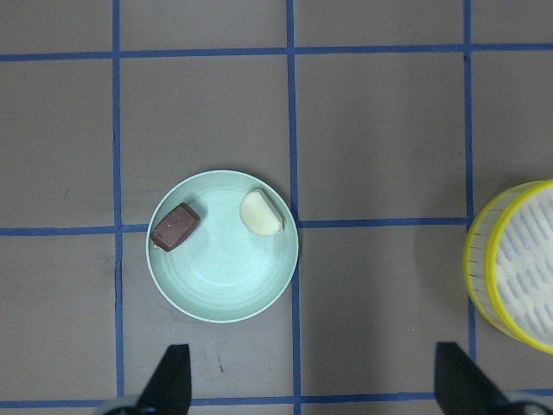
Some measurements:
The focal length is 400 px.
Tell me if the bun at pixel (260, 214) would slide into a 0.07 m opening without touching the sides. Yes
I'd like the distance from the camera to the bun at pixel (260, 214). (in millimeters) 510 mm
